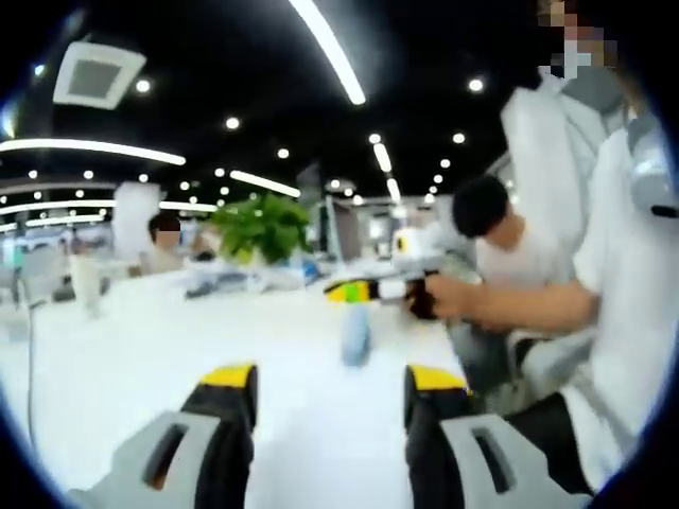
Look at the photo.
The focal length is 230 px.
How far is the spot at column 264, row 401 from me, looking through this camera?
about 0.5 ft

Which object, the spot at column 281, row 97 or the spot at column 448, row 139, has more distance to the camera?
the spot at column 448, row 139

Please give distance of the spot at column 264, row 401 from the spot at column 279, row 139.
about 14.0 ft

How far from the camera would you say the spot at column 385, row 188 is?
about 17.0 ft

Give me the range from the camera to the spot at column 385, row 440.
about 0.4 ft

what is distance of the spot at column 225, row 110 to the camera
about 8.1 ft

